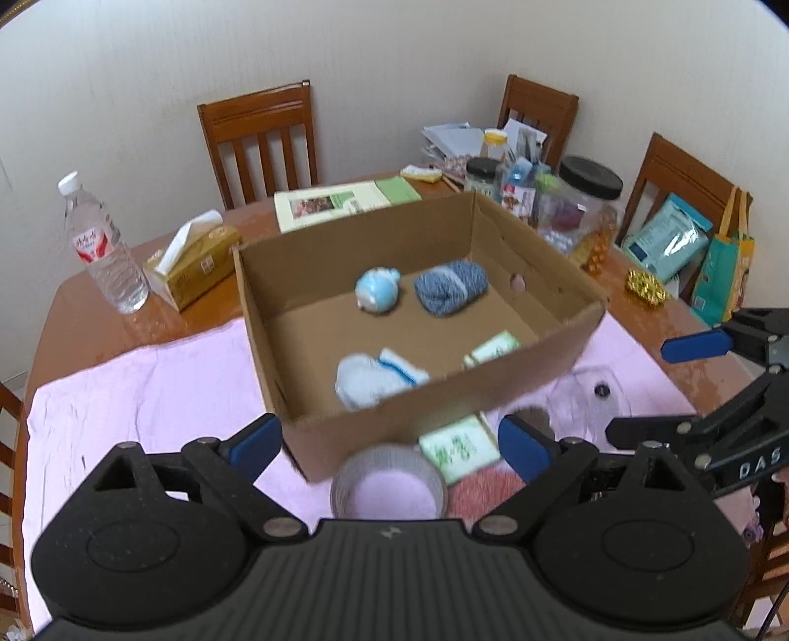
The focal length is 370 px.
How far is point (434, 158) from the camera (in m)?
1.24
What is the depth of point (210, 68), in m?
0.84
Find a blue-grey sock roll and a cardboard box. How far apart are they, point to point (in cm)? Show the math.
Blue-grey sock roll: pixel (451, 287), depth ≈ 38.4 cm
Cardboard box: pixel (439, 409), depth ≈ 26.0 cm
Offset across the image ≈ 10.7 cm
Depth offset = 38.4 - 26.0 = 12.4 cm
Total distance = √(offset across the image² + depth offset²) = √(10.7² + 12.4²) = 16.4 cm
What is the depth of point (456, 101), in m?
1.27
